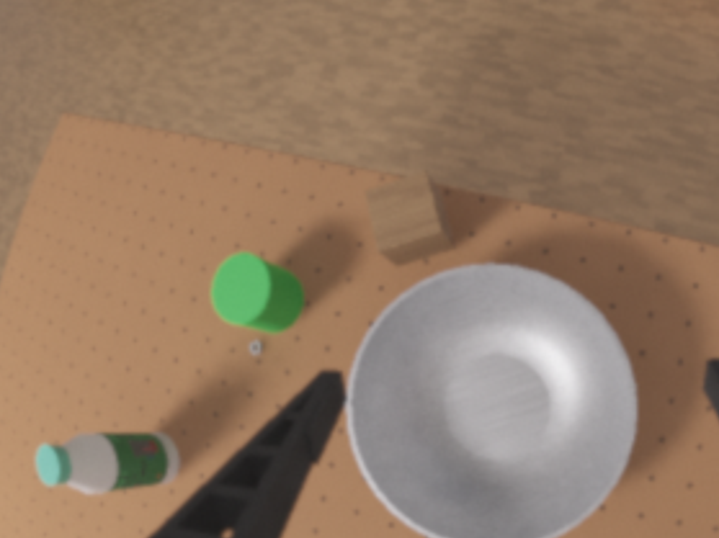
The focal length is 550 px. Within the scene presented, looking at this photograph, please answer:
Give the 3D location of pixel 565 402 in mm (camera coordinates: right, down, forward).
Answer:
(140, 96, 356)

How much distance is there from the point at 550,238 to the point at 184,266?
0.33m

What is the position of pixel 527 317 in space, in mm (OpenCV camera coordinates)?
(115, 35, 368)

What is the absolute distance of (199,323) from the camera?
0.49m

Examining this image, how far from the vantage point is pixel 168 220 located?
0.53 meters

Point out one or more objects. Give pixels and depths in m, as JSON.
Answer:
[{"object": "bowl", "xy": [490, 408], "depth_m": 0.377}, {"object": "bottle", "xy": [109, 462], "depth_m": 0.390}, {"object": "cylinder", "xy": [256, 294], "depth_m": 0.405}]

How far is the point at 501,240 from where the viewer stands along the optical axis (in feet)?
1.33

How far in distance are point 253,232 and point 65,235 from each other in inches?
10.78

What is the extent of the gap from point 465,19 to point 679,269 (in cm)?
139.8

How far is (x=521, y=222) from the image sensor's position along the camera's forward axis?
0.40 meters

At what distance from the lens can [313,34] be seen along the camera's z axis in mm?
1712

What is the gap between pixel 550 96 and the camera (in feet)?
4.49

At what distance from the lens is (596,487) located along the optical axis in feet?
0.99

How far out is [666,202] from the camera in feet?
3.92
